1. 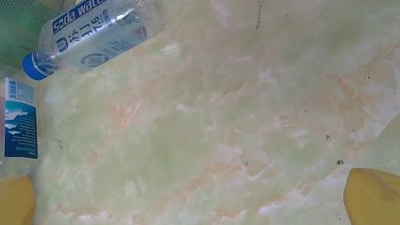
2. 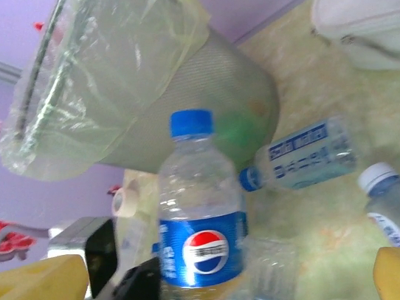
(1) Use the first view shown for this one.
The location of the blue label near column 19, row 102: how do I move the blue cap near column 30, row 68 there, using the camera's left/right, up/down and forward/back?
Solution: Left by 1.5 centimetres; down by 3.8 centimetres; forward by 0.4 centimetres.
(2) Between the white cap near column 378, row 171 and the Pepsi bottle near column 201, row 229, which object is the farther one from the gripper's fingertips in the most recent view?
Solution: The white cap.
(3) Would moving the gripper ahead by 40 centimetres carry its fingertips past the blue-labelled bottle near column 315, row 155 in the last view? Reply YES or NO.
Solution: YES.
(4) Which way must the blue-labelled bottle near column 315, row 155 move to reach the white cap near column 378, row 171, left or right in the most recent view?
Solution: Right.
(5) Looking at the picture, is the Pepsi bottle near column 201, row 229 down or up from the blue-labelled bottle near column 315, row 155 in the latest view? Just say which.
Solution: Down.
